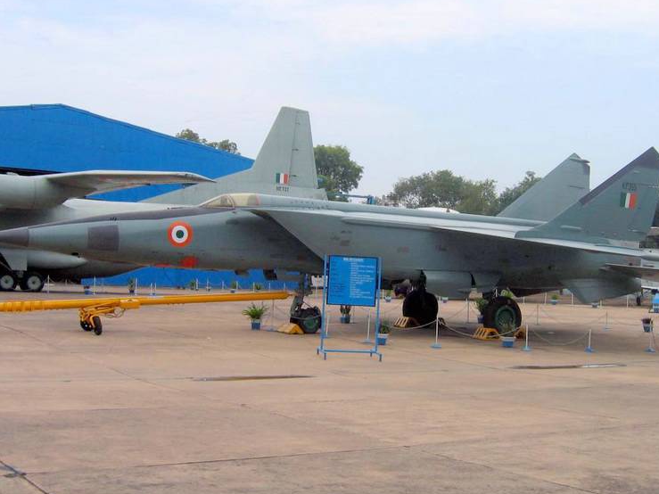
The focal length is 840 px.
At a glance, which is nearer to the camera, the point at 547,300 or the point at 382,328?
the point at 382,328

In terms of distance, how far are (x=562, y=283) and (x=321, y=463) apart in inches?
540

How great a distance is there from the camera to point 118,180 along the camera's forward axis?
2516 cm

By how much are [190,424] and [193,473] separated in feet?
5.58

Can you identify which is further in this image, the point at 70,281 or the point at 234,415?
the point at 70,281

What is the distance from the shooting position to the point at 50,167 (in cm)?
3535

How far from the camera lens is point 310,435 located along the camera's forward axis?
7182 millimetres

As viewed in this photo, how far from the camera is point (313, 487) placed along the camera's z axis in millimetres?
5491

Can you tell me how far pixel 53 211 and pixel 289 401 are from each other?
19815 millimetres

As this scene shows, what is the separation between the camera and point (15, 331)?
15361mm

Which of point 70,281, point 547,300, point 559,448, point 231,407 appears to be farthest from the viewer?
point 547,300

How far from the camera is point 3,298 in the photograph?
24885 millimetres

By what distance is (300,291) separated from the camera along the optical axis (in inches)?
695

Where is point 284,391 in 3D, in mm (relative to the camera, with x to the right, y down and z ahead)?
(-512, 1642, 9600)

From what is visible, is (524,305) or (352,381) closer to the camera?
(352,381)

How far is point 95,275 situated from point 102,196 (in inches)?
336

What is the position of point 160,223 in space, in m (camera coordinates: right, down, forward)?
(-3.22, -0.46, 16.19)

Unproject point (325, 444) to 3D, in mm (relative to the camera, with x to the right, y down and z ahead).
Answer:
(-26, 1598, 6847)

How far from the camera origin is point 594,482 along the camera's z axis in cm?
587

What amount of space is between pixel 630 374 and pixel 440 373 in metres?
3.19

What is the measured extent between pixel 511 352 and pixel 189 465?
10.8 meters

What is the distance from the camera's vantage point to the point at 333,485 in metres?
5.56

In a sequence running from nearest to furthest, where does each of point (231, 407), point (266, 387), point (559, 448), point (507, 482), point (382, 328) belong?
point (507, 482) → point (559, 448) → point (231, 407) → point (266, 387) → point (382, 328)
